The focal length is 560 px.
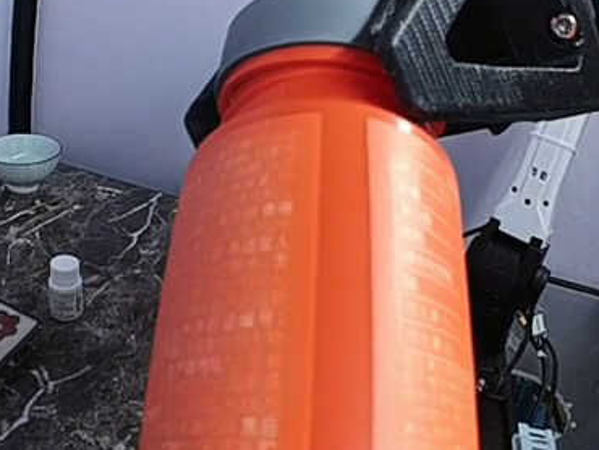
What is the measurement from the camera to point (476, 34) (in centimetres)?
13.4

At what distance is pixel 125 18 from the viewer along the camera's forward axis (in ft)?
2.561

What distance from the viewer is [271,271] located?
2.73 inches

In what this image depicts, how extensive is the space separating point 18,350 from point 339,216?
475mm

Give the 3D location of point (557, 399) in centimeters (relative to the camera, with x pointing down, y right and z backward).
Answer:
(18.7, 27.7, -53.4)

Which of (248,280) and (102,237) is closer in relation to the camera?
(248,280)

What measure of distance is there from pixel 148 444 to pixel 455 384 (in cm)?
4.1

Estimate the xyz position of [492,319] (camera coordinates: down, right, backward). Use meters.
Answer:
(0.100, 0.203, -0.555)

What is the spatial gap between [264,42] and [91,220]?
0.641 meters

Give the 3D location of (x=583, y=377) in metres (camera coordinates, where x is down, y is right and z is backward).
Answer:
(0.180, 0.334, -0.579)

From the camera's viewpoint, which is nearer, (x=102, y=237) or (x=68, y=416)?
(x=68, y=416)

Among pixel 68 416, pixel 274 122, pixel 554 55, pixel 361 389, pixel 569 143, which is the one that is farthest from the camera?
pixel 569 143

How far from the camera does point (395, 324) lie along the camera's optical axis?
0.066m

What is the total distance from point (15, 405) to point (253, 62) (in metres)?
0.418

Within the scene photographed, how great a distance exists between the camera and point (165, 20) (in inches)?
30.16

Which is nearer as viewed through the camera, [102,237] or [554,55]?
[554,55]

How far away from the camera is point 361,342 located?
64mm

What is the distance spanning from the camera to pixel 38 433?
1.263 ft

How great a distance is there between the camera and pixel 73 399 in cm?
42.7

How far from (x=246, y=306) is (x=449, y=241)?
0.031 meters

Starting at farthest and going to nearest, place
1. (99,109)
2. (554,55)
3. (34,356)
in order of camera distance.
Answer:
1. (99,109)
2. (34,356)
3. (554,55)

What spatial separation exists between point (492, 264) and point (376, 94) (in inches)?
18.25

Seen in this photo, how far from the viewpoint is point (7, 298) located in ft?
1.684
